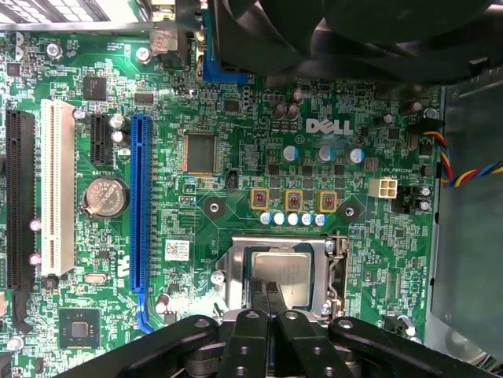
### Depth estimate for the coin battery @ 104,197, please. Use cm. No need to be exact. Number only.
16

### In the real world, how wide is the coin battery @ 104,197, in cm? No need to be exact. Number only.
2

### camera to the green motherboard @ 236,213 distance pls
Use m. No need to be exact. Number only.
0.17

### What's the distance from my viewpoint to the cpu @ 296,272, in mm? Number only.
169

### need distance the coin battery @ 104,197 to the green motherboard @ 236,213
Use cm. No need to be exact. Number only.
7

